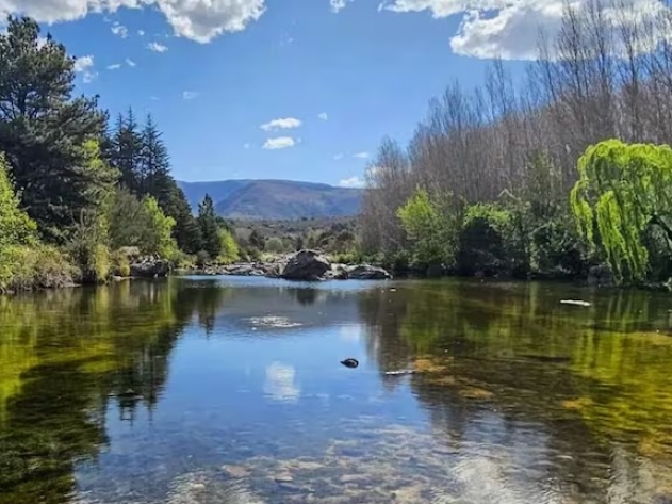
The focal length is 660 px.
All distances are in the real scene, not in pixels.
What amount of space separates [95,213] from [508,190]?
37.1 metres

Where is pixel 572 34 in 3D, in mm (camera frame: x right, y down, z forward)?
(18099, -16640, 51221)

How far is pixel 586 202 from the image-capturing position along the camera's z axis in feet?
105

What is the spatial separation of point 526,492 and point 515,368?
6.61 meters

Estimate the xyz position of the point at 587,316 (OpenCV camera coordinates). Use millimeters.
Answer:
(8066, 2088, 21487)

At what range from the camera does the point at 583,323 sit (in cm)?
1984

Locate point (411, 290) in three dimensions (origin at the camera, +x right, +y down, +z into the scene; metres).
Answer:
(4.10, 2.09, 36.10)

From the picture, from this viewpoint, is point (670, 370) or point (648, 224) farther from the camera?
point (648, 224)

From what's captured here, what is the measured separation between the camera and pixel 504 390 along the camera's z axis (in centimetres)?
1103

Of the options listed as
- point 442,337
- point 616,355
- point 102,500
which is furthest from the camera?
point 442,337

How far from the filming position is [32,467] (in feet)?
23.1

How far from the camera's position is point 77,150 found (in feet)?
139

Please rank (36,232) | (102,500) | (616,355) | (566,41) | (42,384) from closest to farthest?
(102,500)
(42,384)
(616,355)
(36,232)
(566,41)

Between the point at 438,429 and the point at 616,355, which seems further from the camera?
the point at 616,355

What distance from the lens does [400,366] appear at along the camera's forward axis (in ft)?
44.1

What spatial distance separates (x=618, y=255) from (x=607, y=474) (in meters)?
26.7

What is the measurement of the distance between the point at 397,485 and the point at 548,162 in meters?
50.5

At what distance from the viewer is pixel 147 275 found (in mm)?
52749

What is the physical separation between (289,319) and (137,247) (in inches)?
1531

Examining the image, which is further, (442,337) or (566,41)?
(566,41)

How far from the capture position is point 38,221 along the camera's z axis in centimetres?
4080

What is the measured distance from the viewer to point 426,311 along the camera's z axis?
79.0 ft

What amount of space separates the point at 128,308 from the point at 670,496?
2241 centimetres
